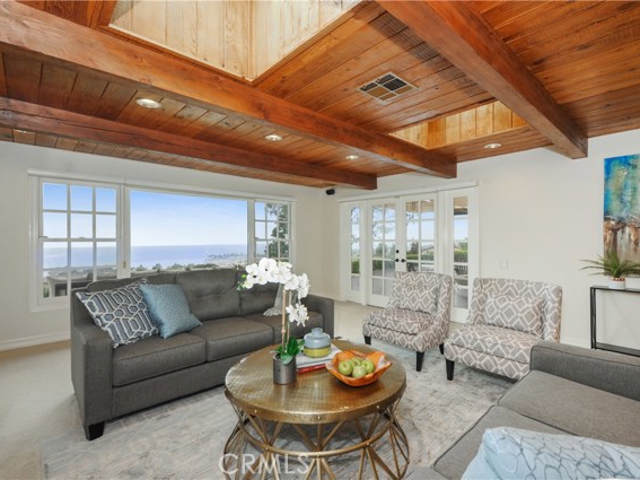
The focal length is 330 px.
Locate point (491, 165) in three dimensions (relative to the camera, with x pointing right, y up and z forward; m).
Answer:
(2.36, 1.02, 4.34)

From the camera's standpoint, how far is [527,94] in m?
2.08

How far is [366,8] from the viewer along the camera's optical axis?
1552 millimetres

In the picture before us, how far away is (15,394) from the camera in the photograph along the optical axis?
2.73m

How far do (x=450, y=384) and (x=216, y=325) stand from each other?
82.0 inches

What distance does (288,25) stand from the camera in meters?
2.01

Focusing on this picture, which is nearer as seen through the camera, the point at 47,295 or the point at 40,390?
the point at 40,390

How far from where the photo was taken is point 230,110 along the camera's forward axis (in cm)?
230

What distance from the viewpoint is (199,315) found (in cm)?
311

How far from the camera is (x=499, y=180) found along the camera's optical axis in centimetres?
426

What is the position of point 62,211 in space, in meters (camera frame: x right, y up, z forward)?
(-3.20, 0.35, 4.25)

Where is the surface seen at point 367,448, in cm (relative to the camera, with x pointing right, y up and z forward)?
(23, -101, 156)

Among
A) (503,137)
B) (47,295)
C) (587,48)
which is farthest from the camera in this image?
(47,295)

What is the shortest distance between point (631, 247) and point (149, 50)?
15.0 ft

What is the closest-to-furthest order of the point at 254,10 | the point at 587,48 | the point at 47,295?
the point at 587,48 → the point at 254,10 → the point at 47,295

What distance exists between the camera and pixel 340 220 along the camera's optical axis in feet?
21.6

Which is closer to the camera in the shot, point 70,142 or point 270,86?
point 270,86

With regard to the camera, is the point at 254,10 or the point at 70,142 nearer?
the point at 254,10

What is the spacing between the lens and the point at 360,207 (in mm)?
6240

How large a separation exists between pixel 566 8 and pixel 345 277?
536 cm

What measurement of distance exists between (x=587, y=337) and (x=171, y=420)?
4.24 meters

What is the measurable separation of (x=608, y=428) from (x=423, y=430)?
103 cm

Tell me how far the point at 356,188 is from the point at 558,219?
9.97ft
